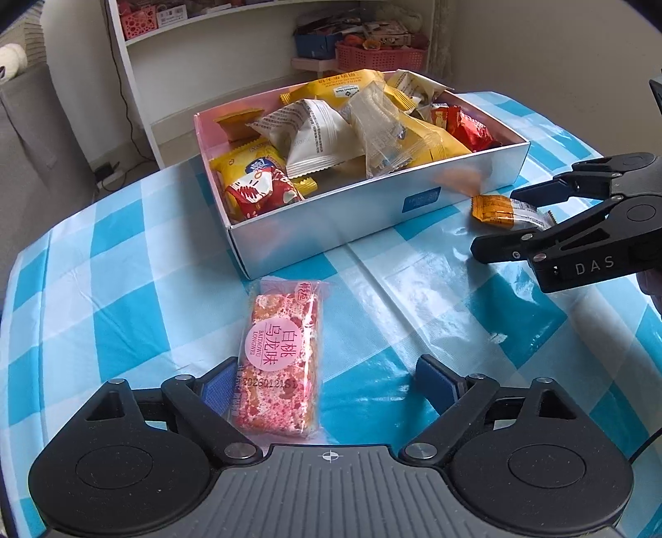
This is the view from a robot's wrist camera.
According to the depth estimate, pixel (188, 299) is 177 millimeters from the camera.
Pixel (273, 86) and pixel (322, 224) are 1186 millimeters apart.
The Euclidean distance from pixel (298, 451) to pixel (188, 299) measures 145 millimeters.
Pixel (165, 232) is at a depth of 211 millimeters.
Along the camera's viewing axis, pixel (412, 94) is 267 millimeters out.
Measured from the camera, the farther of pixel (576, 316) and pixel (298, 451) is pixel (576, 316).
